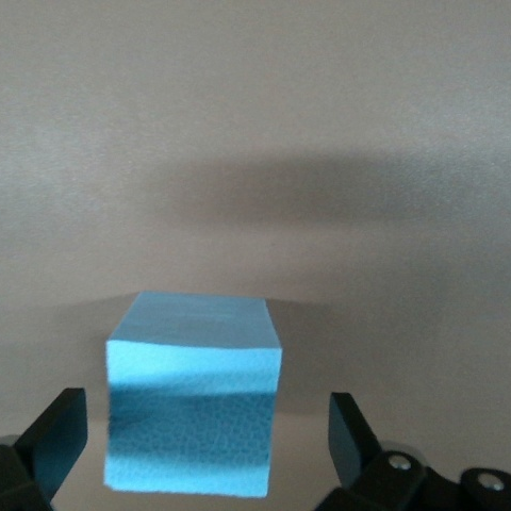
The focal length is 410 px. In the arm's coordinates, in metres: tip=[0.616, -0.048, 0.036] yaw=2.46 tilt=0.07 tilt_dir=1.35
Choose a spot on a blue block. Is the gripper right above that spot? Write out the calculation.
Blue block: pixel (194, 359)
Going straight down, the gripper lands at: (208, 416)
Error right in the picture ≈ -0.002 m
Error up in the picture ≈ 0.034 m
Picture right, in the arm's axes = (cos(yaw), sin(yaw)) = (cos(2.46), sin(2.46)) = (-0.777, 0.630)
Picture up, in the arm's axes = (-sin(yaw), cos(yaw)) = (-0.630, -0.777)
Move = error right × picture right + error up × picture up = -0.002 × (-0.777, 0.630) + 0.034 × (-0.630, -0.777) = (-0.020, -0.028) m
New position = tip + move = (0.616, -0.048) + (-0.020, -0.028) = (0.596, -0.076) m
Length of the move = √((-0.020)² + (-0.028)²) = 0.034 m
Lined up (within 0.02 m)? 0.034 ≥ 0.02, so no
